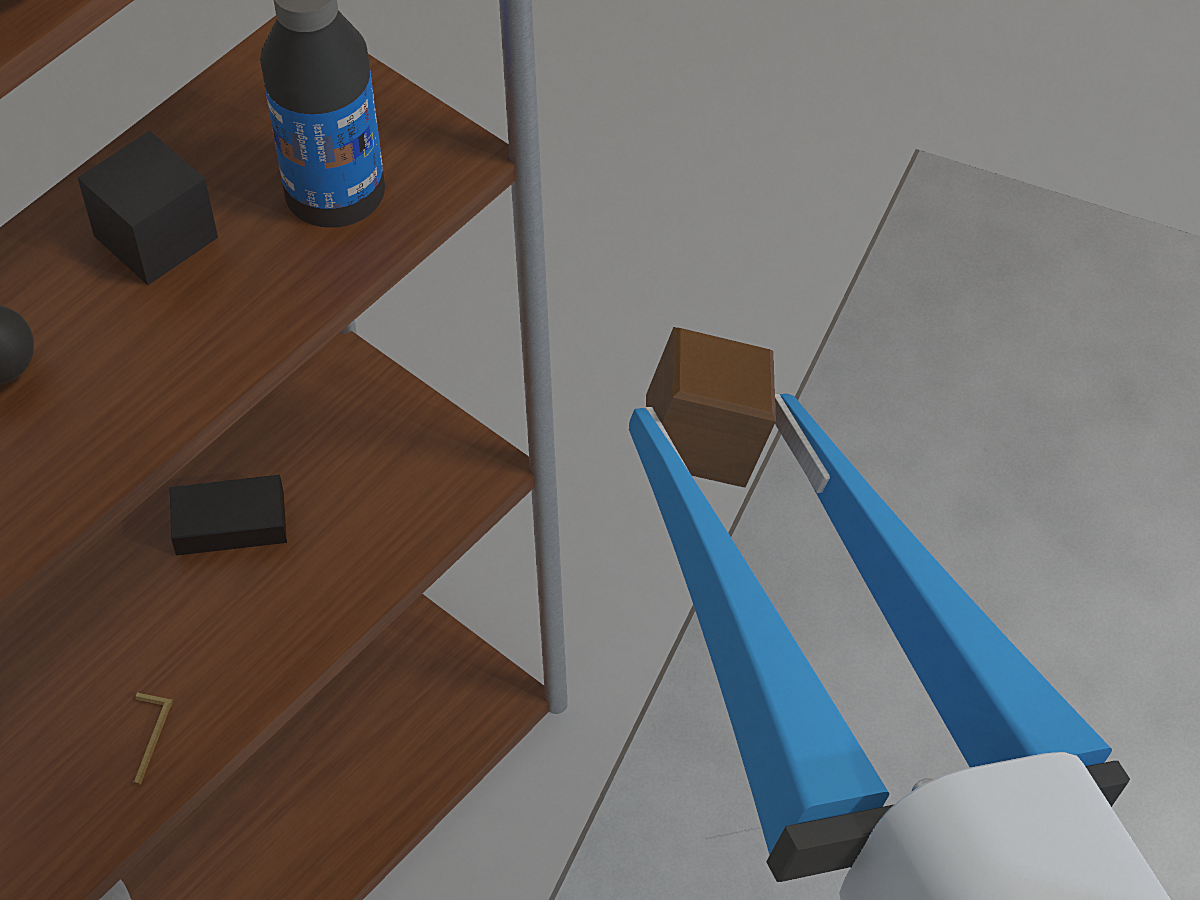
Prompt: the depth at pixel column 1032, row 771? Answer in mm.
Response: 490 mm

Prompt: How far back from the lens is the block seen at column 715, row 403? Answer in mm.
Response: 564 mm

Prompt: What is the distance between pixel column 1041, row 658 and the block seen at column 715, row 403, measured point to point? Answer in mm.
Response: 213 mm

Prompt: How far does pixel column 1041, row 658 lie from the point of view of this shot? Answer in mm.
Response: 733 mm

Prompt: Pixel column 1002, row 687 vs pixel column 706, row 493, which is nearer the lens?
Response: Pixel column 1002, row 687

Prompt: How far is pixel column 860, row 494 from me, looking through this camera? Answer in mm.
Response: 564 mm

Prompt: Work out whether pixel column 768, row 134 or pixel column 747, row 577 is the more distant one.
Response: Pixel column 768, row 134

